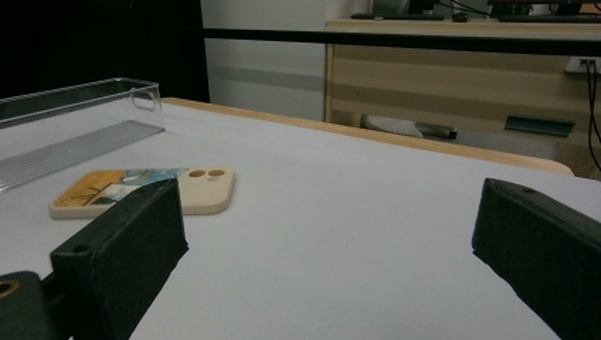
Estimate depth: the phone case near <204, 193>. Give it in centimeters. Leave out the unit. 30.3
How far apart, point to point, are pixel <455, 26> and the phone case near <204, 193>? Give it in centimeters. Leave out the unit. 127.5
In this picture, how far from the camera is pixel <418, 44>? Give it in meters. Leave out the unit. 1.004
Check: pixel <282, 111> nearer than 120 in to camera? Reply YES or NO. YES
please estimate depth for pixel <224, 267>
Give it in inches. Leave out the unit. 9.2
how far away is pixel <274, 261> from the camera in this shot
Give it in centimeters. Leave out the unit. 23.8
